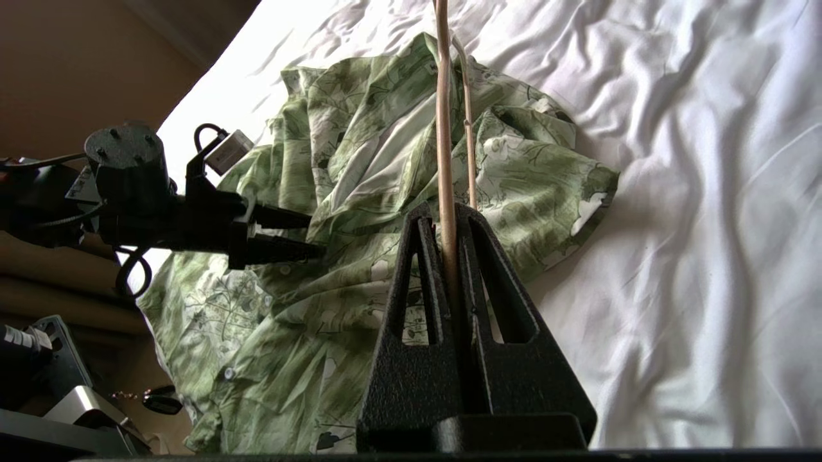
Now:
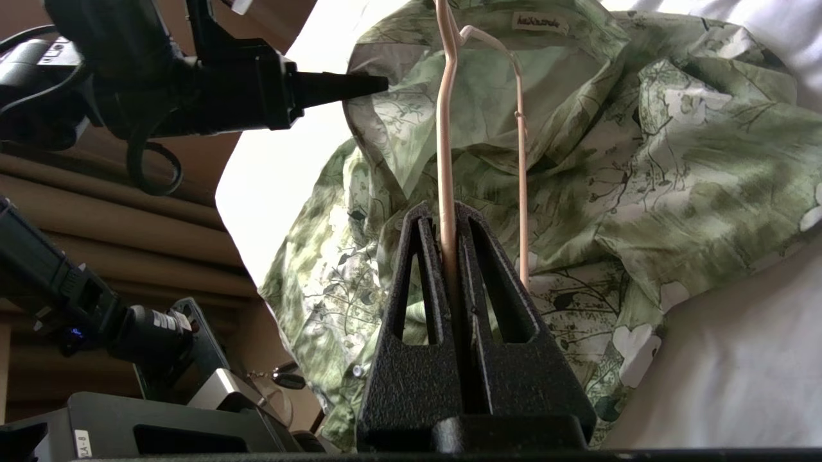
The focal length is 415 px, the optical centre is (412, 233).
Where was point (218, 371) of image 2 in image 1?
[78, 388]
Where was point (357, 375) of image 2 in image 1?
[228, 377]
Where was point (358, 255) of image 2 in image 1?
hidden
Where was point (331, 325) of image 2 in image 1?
[209, 332]
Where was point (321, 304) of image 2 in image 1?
[201, 313]
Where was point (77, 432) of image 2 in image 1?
out of view
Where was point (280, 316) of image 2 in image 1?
[158, 328]
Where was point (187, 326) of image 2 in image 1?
[48, 344]
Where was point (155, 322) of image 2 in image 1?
[7, 337]
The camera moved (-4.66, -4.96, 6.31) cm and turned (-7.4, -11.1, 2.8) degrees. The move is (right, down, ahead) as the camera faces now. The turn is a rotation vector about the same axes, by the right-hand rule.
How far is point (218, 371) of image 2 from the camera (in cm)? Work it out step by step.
In image 1: (78, 388)
Lens distortion: small
Corrected for the turn = (78, 388) rotated by (7.4, 11.1, -2.8) degrees = (208, 327)
Shift in y = 327 - 371 = -44 px
Pixels from centre = 327 - 233 = 94 px
Depth = (focal length * move down - pixels from centre * move ahead) / shift = (415 * (-4.96) - 94 * 6.31) / (-44) = (-2058.4 - 593.14) / (-44) = -2651.54 / (-44) = 60.3 cm
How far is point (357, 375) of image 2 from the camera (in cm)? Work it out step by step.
In image 1: (228, 377)
Lens distortion: small
Corrected for the turn = (228, 377) rotated by (7.4, 11.1, -2.8) degrees = (327, 318)
Shift in y = 318 - 375 = -57 px
Pixels from centre = 318 - 233 = 85 px
Depth = (focal length * move down - pixels from centre * move ahead) / shift = (415 * (-4.96) - 85 * 6.31) / (-57) = (-2058.4 - 536.35) / (-57) = -2594.75 / (-57) = 45.5 cm
